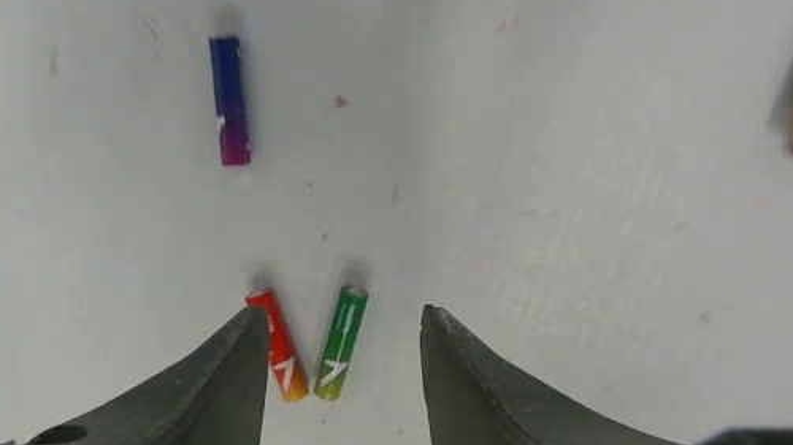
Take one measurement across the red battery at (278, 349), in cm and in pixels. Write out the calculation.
Physical span ≈ 4.4 cm
Opposite edges: (257, 291), (297, 400)
Span in pixels = √((297 − 257)² + (400 − 291)²) = 116 px
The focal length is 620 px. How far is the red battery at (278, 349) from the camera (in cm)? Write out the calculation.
Distance = focal length × physical span / span in pixels = 620 × 4.4 / 116 = 23.5 cm
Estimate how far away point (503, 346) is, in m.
0.223
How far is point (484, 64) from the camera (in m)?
0.200
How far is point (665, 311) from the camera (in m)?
0.212
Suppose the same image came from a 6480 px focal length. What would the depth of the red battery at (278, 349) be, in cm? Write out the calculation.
Distance = focal length × physical span / span in pixels = 6480 × 4.4 / 116 = 245.8 cm
